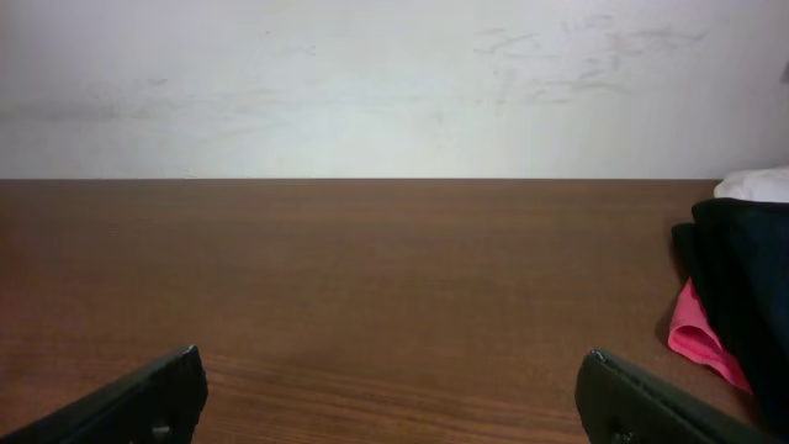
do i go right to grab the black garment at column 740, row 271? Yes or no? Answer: Yes.
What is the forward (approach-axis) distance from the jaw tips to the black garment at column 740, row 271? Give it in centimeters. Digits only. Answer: 18.5
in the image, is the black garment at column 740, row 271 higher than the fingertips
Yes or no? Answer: Yes.
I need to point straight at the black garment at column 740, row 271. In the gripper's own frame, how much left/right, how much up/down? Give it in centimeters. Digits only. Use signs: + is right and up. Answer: [26.2, -8.8]
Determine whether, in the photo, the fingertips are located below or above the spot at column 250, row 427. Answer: Above.
